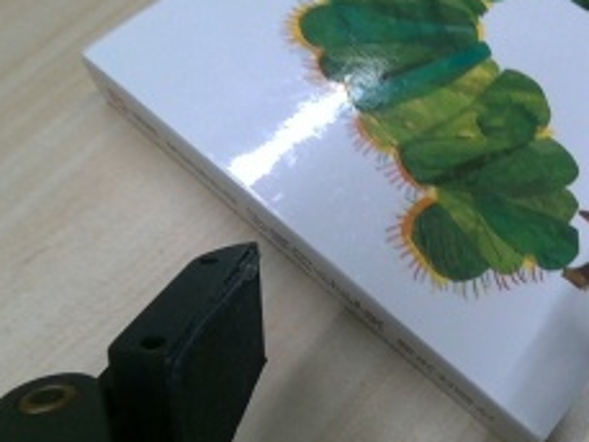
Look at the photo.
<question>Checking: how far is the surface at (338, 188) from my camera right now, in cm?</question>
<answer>Around 11.9 cm.</answer>
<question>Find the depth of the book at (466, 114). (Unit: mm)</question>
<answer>Around 125 mm.</answer>
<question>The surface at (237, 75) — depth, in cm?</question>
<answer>Around 13.4 cm.</answer>
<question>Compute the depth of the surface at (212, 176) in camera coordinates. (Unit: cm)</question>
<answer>Around 13.0 cm.</answer>
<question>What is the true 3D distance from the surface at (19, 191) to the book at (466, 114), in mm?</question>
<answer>Around 105 mm.</answer>
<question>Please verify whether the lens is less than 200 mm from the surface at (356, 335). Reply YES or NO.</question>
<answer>YES.</answer>
